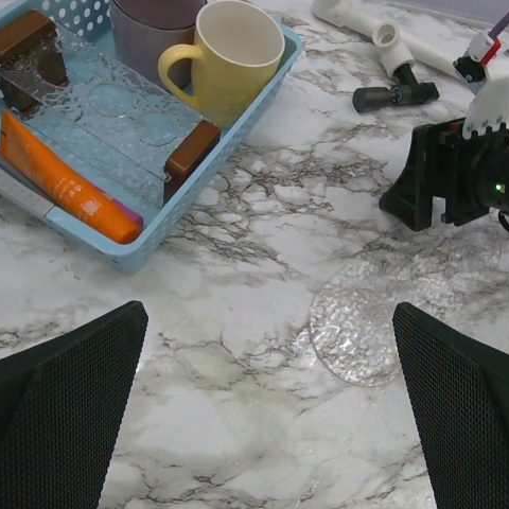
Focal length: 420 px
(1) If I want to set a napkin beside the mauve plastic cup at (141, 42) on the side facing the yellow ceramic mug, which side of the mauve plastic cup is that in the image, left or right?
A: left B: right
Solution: B
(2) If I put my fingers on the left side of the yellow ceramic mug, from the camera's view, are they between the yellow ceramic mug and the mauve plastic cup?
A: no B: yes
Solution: B
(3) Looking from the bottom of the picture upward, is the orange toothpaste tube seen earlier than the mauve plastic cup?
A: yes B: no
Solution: A
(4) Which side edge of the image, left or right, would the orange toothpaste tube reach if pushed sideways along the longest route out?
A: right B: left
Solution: A
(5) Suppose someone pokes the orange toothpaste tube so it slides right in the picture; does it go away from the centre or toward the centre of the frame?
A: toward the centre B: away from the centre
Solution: A
